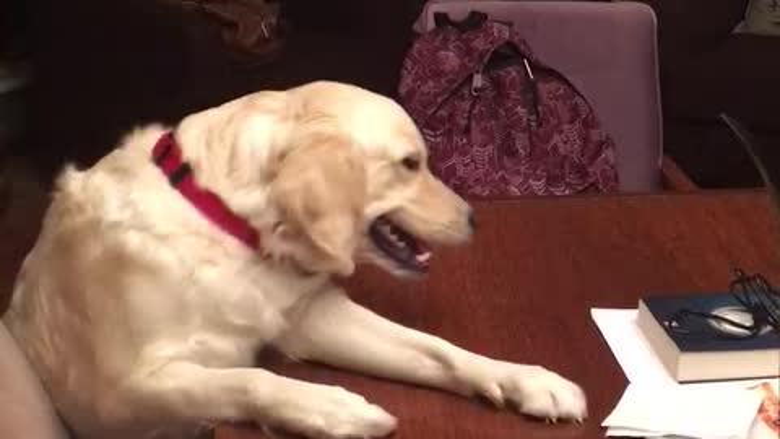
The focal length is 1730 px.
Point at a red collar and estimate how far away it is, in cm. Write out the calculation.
Location: (199, 194)
Opposite edges: (155, 145), (255, 249)
Apparent size = √((255 − 155)² + (249 − 145)²) = 144 px
Actual size ≈ 17.0 cm
Distance from the camera = focal length × actual size ÷ apparent size = 1730 × 17.0 ÷ 144 = 204.2 cm
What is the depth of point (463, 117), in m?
3.050
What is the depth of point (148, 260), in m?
2.008
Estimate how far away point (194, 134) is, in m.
2.092
